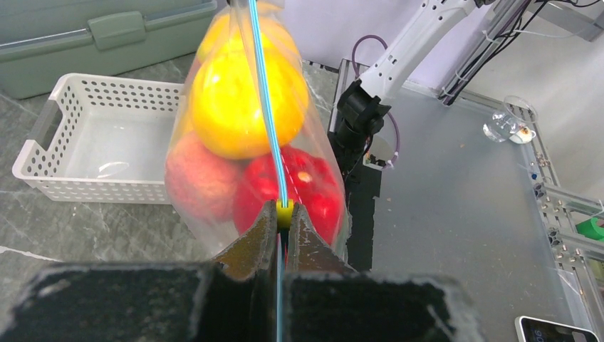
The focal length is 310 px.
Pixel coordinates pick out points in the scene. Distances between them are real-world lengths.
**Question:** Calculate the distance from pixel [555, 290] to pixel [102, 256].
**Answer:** ~795 millimeters

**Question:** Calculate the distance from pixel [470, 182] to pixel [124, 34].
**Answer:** ~768 millimeters

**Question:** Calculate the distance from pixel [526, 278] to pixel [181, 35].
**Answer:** ~853 millimeters

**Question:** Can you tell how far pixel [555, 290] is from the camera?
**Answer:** ~581 millimeters

